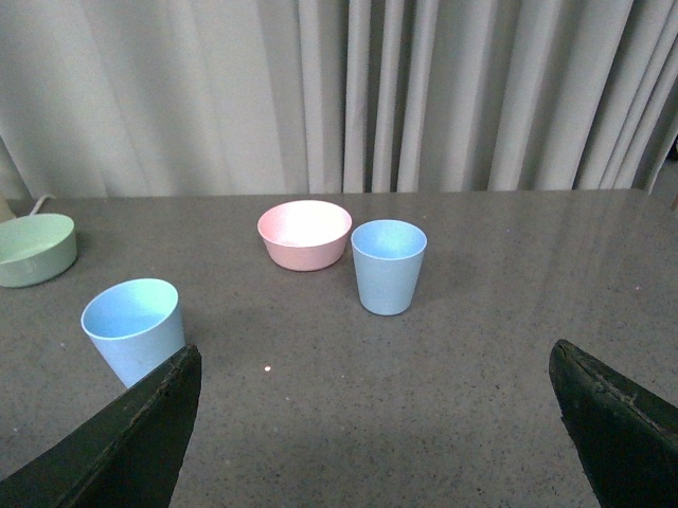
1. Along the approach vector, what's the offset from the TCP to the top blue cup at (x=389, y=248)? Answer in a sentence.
The along-axis distance from the fingertips to the top blue cup at (x=389, y=248) works out to 336 millimetres.
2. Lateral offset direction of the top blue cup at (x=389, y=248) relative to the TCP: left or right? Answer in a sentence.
Relative to my fingers, the top blue cup at (x=389, y=248) is on my right.
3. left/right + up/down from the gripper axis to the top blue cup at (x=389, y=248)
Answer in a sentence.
To center the top blue cup at (x=389, y=248) on the tool axis, the gripper moves 46 millimetres to the right and 155 millimetres down.
